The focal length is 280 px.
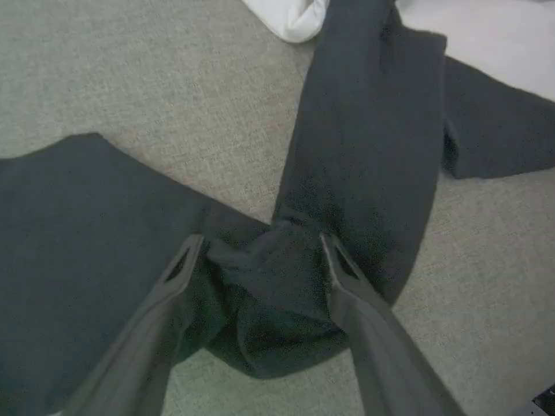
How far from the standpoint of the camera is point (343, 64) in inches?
4.99

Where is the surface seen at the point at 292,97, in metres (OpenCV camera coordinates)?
(0.008, -0.056, 0.142)

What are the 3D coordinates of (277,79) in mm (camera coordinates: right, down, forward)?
(0, -66, 143)

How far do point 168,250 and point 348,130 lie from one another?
0.09 meters

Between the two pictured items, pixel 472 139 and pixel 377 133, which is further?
pixel 472 139

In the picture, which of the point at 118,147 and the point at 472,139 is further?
the point at 472,139

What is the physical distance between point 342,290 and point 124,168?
0.10 m

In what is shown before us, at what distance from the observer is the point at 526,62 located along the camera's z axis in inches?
6.67

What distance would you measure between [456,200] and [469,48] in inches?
3.88

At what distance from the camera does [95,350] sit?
110mm

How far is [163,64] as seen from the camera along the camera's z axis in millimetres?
138

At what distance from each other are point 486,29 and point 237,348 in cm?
23.4

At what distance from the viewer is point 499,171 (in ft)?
0.50

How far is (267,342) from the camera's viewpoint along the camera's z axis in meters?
0.12

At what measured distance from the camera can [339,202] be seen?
12.2 centimetres

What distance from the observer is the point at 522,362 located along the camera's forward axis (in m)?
0.14

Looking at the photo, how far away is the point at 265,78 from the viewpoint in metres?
0.14

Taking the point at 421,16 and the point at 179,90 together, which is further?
the point at 421,16

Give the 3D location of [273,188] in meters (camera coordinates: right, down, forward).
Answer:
(-0.002, -0.009, 0.130)

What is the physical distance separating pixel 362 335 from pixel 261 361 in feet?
0.21

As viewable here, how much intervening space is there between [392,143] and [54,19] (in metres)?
0.18
